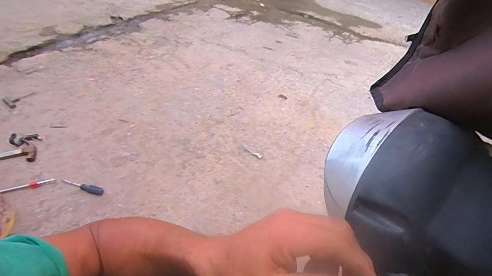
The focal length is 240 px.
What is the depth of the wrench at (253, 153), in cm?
130.4
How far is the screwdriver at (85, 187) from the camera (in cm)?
101.5
